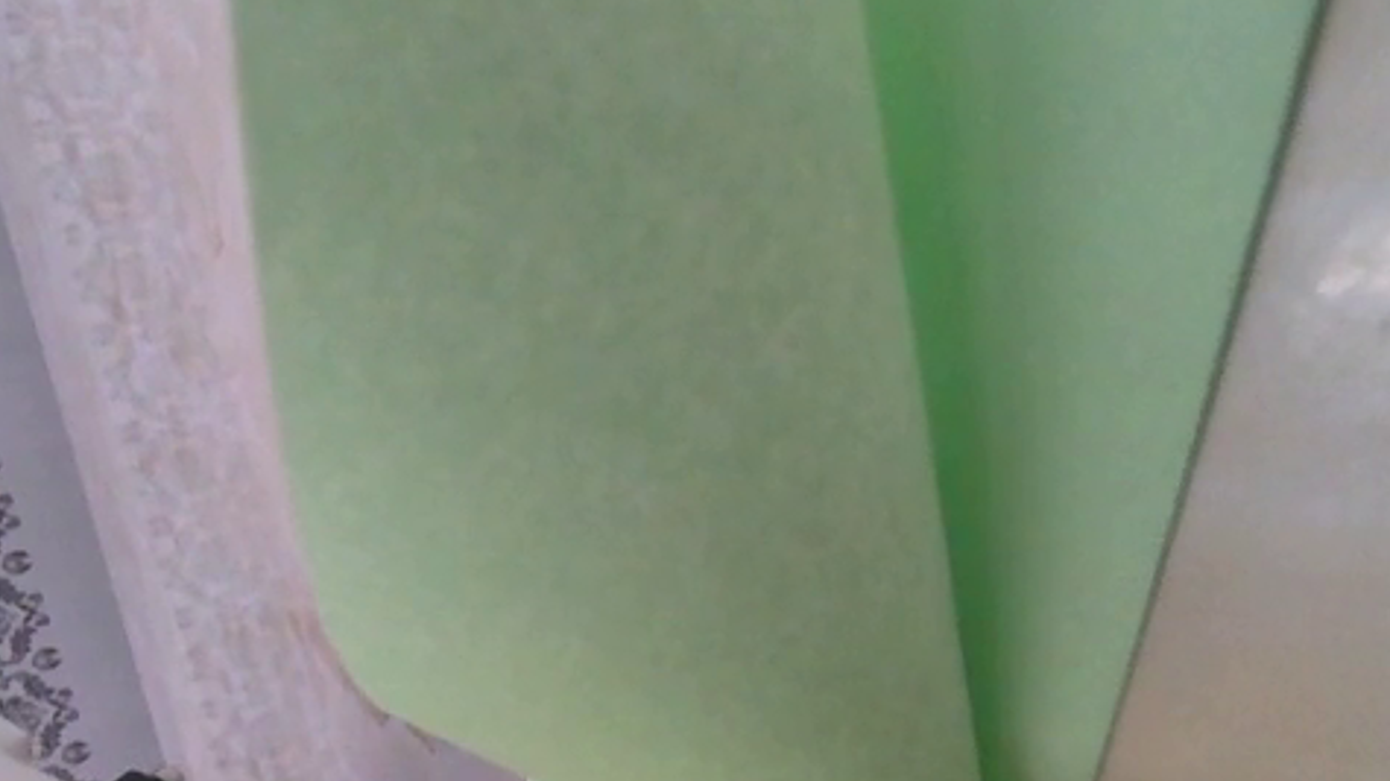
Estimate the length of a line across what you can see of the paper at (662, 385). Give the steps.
Actual size ≈ 3.8 cm
Edge pixels: (284, 442), (912, 348)
Size in pixels = √((912 − 284)² + (442 − 348)²) = 635 px
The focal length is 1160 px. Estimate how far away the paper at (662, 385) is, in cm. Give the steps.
Depth = focal length × actual size / size in pixels = 1160 × 3.8 / 635 = 6.9 cm
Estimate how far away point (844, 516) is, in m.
0.065
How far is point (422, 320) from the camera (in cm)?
6.5
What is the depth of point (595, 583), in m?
0.071
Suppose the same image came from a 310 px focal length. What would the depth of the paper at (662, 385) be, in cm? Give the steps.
Depth = focal length × actual size / size in pixels = 310 × 3.8 / 635 = 1.9 cm
